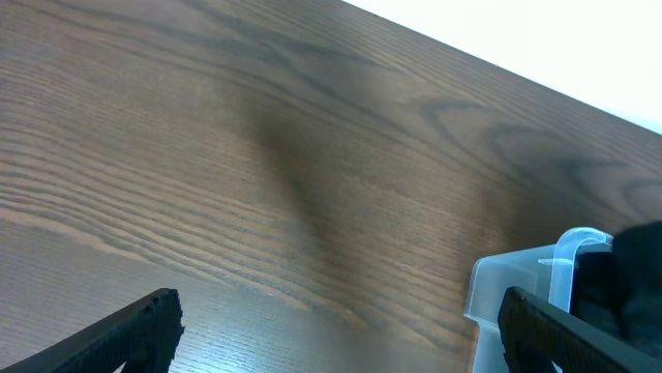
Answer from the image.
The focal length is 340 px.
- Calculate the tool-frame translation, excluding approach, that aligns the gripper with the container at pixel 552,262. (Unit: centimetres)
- Right by 16.0 cm / down by 8.3 cm
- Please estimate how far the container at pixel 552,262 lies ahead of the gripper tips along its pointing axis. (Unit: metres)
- 0.123 m
